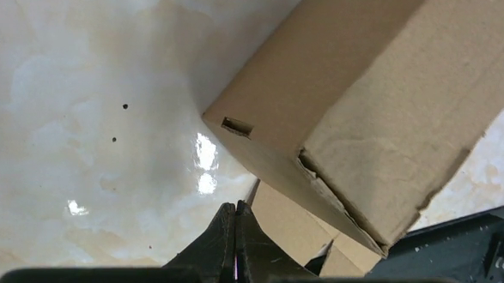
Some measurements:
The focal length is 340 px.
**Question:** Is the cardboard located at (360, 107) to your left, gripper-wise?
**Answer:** nope

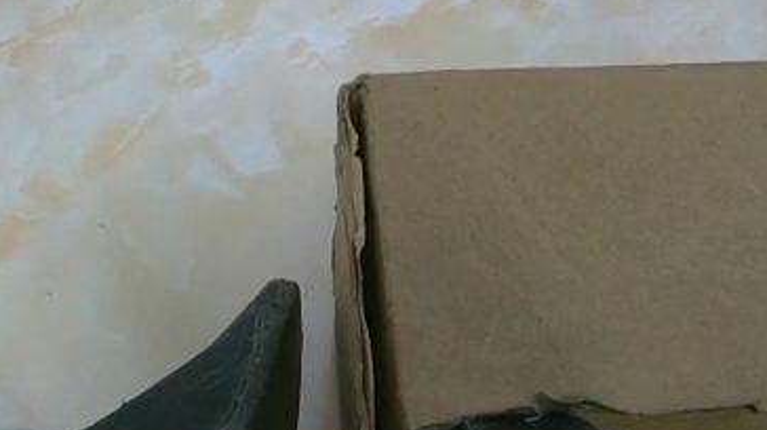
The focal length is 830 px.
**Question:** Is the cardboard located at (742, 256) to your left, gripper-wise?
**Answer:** nope

